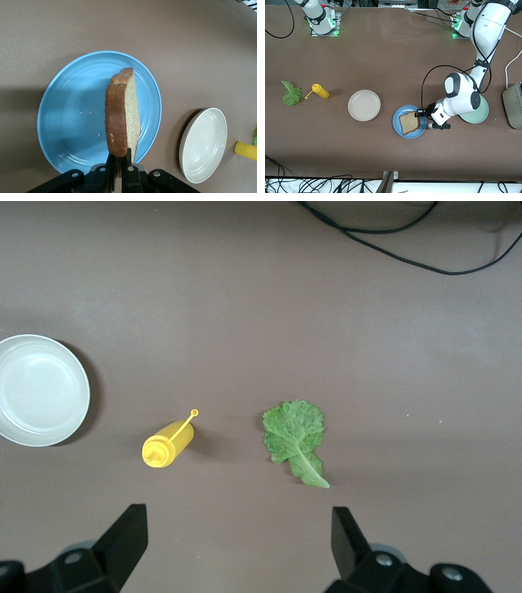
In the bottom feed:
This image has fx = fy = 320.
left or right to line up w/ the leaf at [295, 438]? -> That's right.
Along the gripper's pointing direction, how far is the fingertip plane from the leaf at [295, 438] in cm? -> Roughly 40.1 cm.
